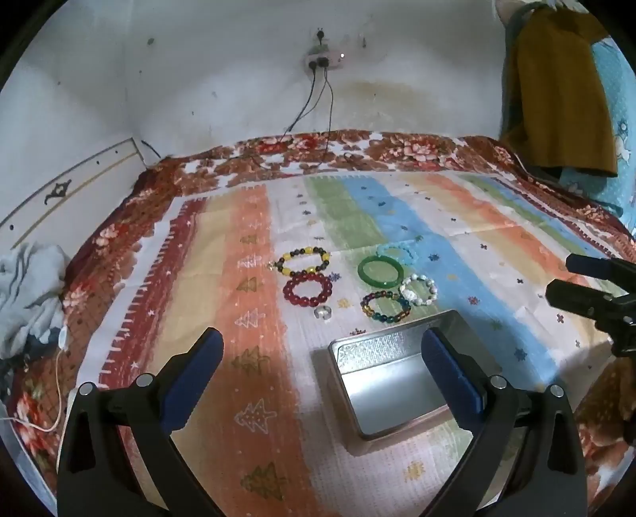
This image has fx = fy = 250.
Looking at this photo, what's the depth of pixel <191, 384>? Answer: Around 2.9in.
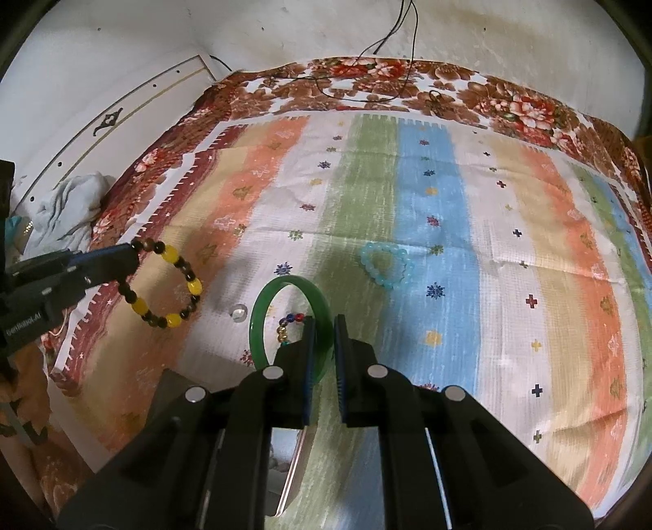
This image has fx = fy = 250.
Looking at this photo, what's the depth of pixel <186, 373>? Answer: Around 9.7in.
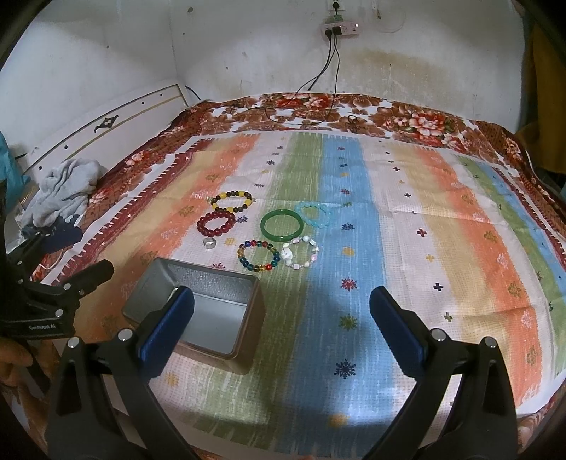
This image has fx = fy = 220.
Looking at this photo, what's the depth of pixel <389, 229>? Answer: Around 14.0in.
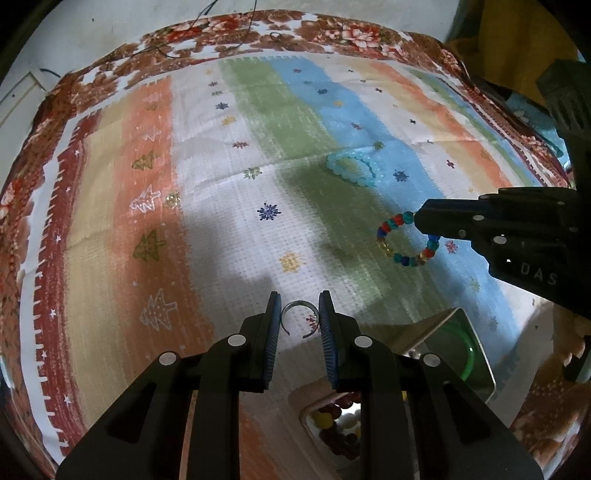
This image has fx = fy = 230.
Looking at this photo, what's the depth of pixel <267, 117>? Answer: Around 12.1in.
